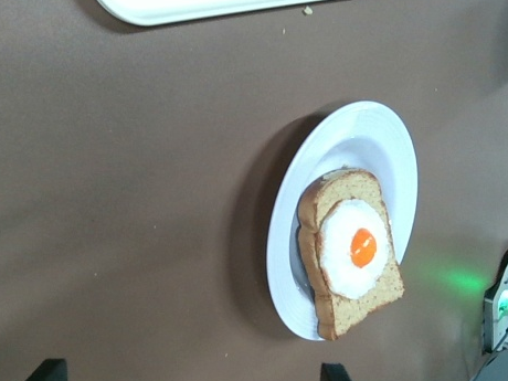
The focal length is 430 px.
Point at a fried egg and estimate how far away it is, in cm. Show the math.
Pixel: (353, 255)
Endpoints: (352, 298), (356, 199)
Span in pixels = √((356 − 352)² + (298 − 199)²) = 99 px
Actual span ≈ 8.9 cm
Depth = focal length × actual span / span in pixels = 430 × 8.9 / 99 = 38.7 cm
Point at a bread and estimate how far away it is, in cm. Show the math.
Pixel: (326, 197)
Endpoints: (330, 173), (363, 318)
Span in pixels = √((363 − 330)² + (318 − 173)²) = 149 px
Actual span ≈ 14.0 cm
Depth = focal length × actual span / span in pixels = 430 × 14.0 / 149 = 40.4 cm
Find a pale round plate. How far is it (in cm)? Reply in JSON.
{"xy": [363, 136], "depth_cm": 37.5}
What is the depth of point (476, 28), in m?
0.519
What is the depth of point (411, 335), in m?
0.604
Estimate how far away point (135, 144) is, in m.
0.273
